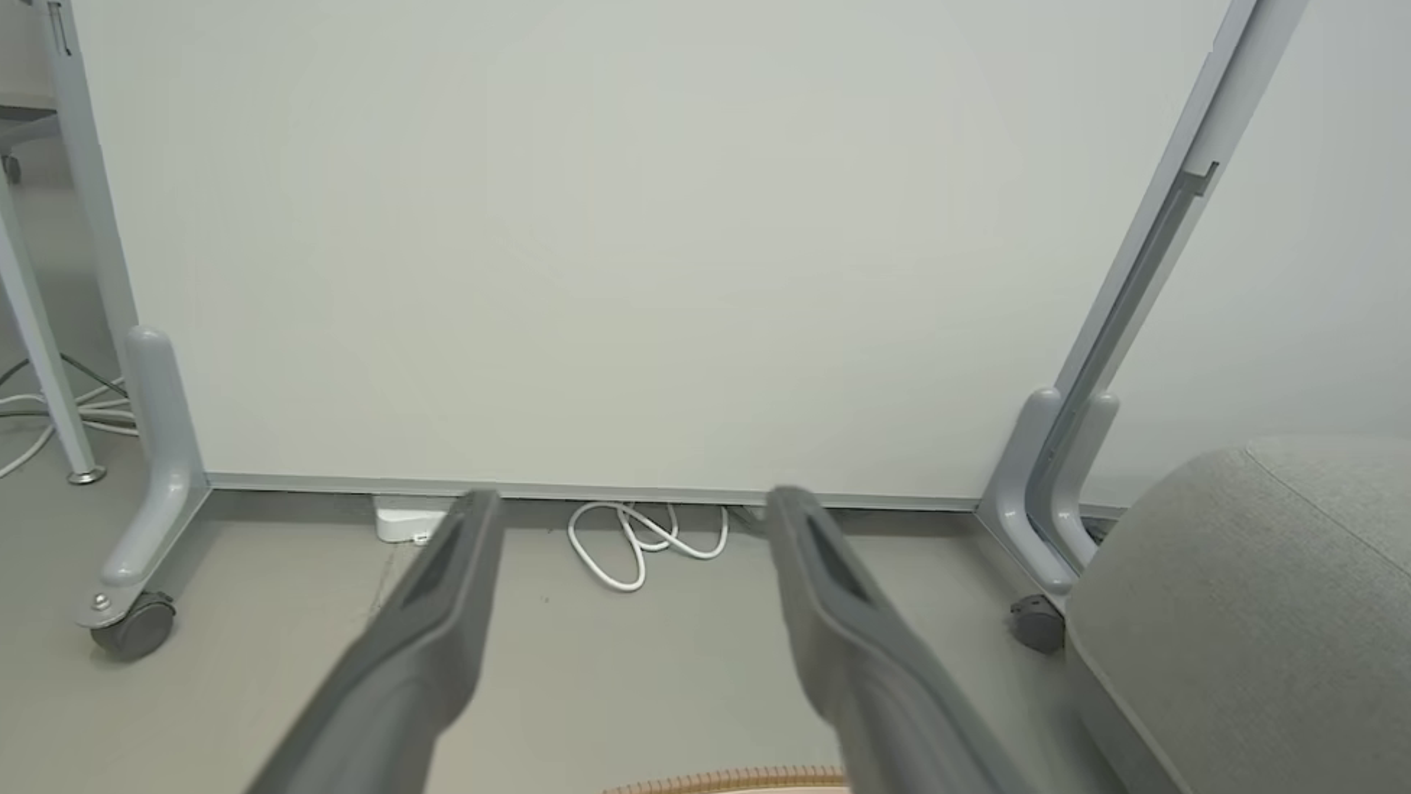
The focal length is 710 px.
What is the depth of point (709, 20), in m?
0.562
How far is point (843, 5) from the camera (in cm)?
56.6
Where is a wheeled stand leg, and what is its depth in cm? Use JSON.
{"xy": [127, 612], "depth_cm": 60.3}
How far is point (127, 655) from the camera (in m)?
0.618
